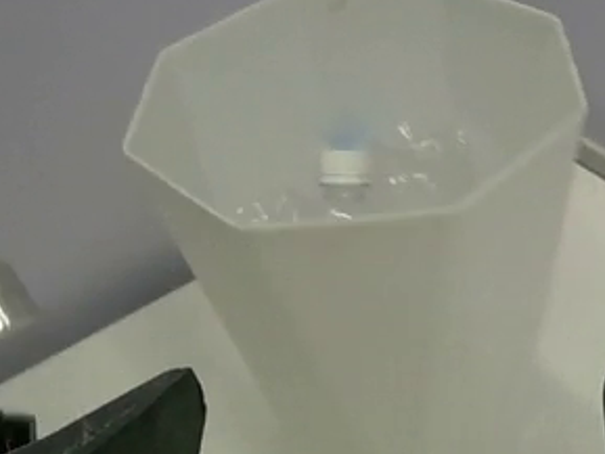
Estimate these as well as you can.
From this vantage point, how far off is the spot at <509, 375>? Approximately 17.4 inches
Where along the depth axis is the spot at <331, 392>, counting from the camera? Approximately 16.4 inches
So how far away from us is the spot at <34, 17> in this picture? Approximately 23.8 inches
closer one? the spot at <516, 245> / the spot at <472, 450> The spot at <516, 245>
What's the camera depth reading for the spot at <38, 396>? Approximately 26.4 inches
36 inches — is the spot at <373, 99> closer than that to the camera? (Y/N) Y
